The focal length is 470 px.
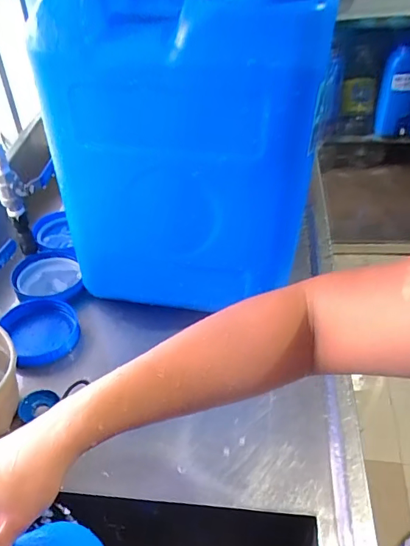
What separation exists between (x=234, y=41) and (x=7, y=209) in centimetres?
46.6

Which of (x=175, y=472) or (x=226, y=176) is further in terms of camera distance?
(x=226, y=176)

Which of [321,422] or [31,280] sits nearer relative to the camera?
[321,422]

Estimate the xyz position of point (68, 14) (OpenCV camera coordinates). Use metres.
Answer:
(-0.148, -0.263, 0.563)

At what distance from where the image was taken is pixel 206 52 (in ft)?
1.721

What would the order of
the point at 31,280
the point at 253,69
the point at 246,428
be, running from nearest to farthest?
the point at 253,69 → the point at 246,428 → the point at 31,280

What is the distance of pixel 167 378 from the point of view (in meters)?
0.337

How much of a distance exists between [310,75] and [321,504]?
44.8cm

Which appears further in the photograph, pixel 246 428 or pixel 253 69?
pixel 246 428

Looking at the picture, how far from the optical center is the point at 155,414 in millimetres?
337

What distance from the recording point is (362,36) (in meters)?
2.580

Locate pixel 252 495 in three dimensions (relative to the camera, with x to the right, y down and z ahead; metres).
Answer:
(0.055, 0.254, 0.498)

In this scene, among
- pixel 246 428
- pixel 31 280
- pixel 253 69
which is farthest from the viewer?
pixel 31 280

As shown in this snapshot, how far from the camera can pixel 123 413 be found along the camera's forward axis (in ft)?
1.063

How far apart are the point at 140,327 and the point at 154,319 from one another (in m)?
0.026

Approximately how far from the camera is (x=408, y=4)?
1841 mm

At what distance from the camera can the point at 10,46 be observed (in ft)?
3.271

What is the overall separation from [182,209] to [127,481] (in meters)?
0.337

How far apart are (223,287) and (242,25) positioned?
0.303 metres

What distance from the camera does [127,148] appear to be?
1.865 ft

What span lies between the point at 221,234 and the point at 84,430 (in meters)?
0.370

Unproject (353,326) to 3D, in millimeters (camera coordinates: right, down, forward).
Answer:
(101, 40, 329)

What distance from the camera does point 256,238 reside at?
25.15 inches
